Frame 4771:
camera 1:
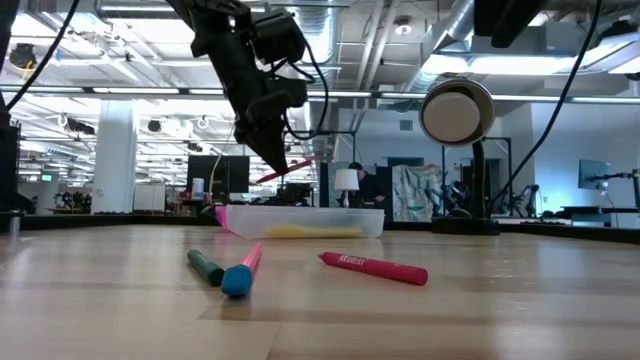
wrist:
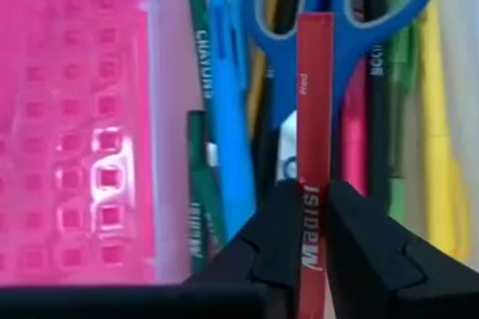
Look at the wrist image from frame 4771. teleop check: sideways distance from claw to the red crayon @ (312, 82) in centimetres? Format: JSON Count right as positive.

{"right_cm": -0.3}

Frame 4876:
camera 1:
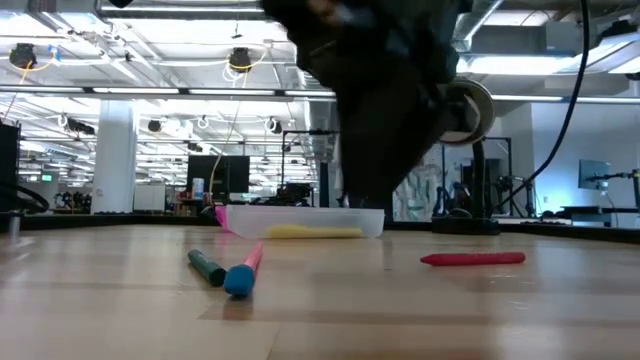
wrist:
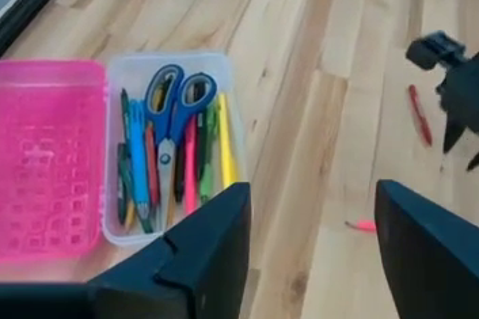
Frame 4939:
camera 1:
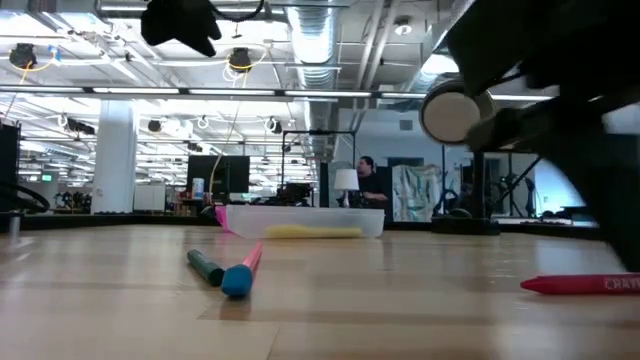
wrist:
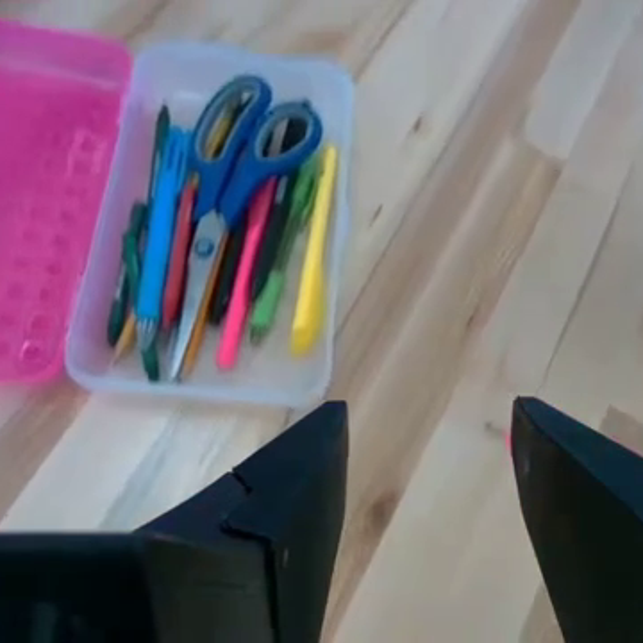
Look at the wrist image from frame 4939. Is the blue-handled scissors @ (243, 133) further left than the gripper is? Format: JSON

{"answer": true}

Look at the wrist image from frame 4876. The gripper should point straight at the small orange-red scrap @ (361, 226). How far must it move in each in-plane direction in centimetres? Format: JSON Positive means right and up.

{"right_cm": 7.5, "up_cm": -18.9}

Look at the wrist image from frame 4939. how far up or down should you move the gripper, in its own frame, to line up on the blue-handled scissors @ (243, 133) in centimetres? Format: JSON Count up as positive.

{"up_cm": 4.7}

